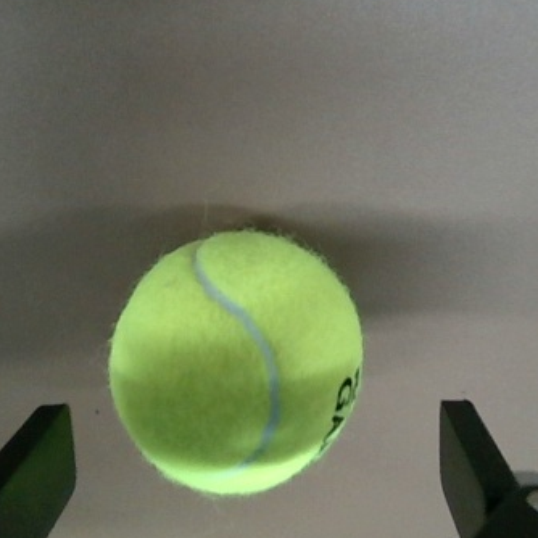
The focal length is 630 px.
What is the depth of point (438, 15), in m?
0.163
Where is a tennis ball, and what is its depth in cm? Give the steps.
Position in the image: (235, 355)
Opposite edges: (235, 232), (235, 493)
Apparent span = 493 − 232 = 261 px
Physical span ≈ 6.3 cm
Distance = focal length × physical span ÷ apparent span = 630 × 6.3 ÷ 261 = 15.2 cm
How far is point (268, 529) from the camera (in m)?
0.242
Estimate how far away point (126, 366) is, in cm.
15.1
